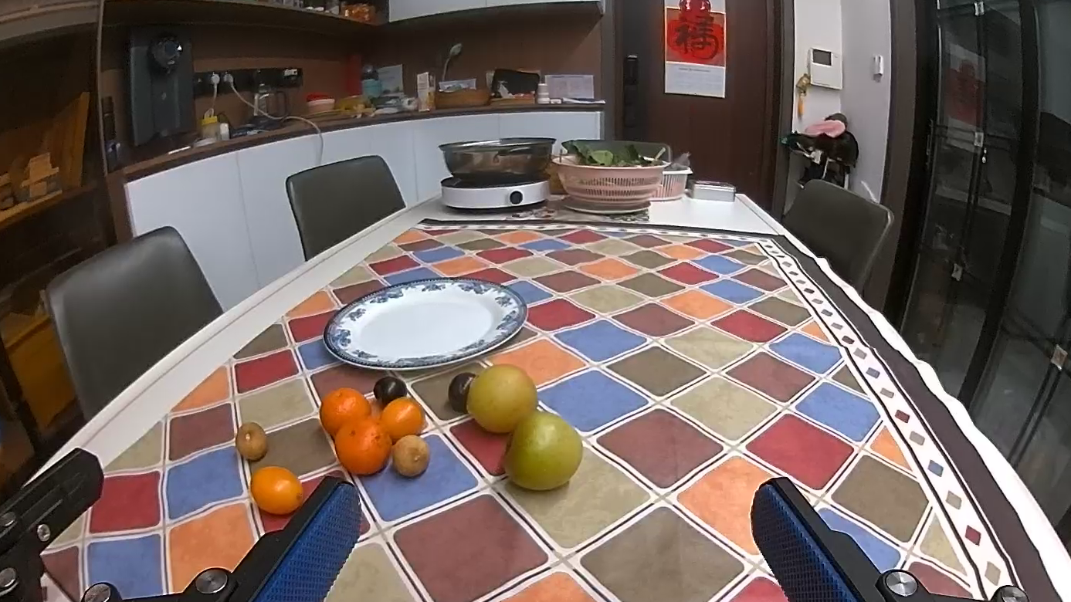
Q1. How much is the width of the yellow-green fruit located at (547, 450) (metres)? No need to be exact. Return JSON.
A1. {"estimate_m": 0.04}

Q2. Is the plate located at (431, 321) or the dark round fruit located at (388, 387) the nearer one? Return JSON.
A2. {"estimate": "dark round fruit"}

Q3. What depth does the camera see the yellow-green fruit located at (547, 450) at (metres)? No need to be exact. Return JSON.
A3. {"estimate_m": 0.27}

Q4. Between the dark round fruit located at (388, 387) and the plate located at (431, 321), how far is it (metres)? No need to be exact. Return JSON.
A4. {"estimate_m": 0.16}

